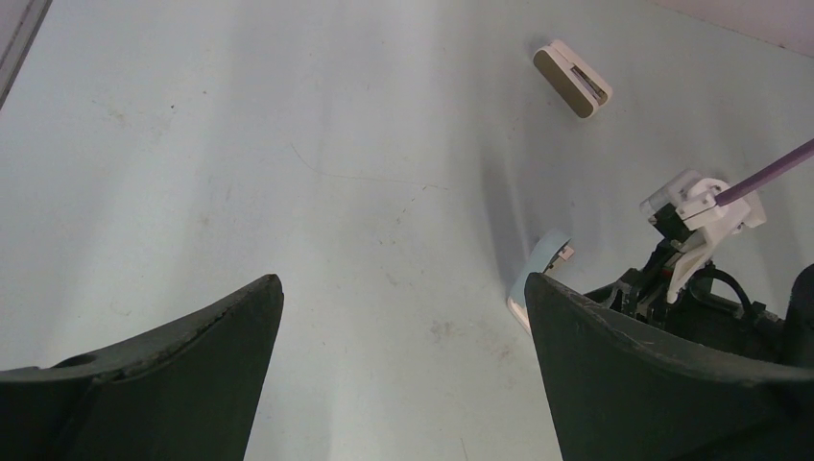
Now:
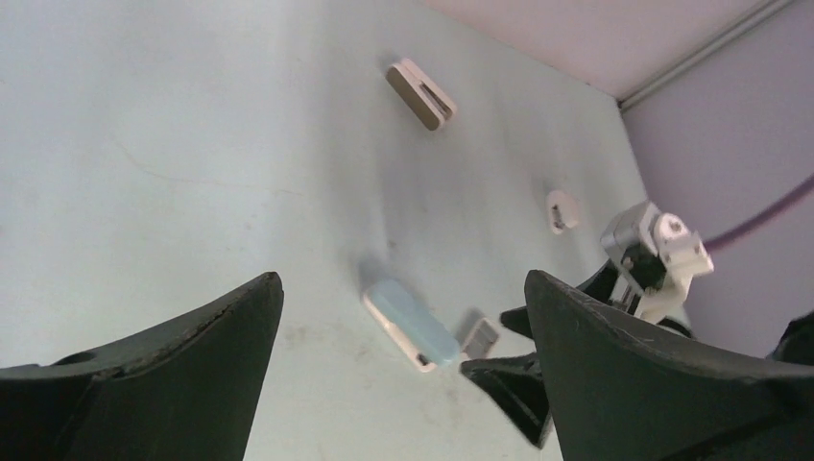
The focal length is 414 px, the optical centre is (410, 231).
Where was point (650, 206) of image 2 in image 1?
moved
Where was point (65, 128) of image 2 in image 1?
[252, 132]
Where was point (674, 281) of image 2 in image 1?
moved
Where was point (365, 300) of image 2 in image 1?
[507, 298]
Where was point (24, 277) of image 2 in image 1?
[225, 262]
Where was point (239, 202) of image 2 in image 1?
[391, 197]
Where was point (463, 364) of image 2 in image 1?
hidden
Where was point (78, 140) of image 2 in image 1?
[261, 143]
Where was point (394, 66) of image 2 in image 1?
[543, 50]
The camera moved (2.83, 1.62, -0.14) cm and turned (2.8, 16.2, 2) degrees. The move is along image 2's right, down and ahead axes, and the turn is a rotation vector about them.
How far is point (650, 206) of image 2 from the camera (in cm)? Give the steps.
Match in image 1: it moved, so can't triangulate
Estimated depth ≈ 23.4 cm
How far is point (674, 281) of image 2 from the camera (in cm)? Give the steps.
Match in image 1: it moved, so can't triangulate
Estimated depth ≈ 21.1 cm
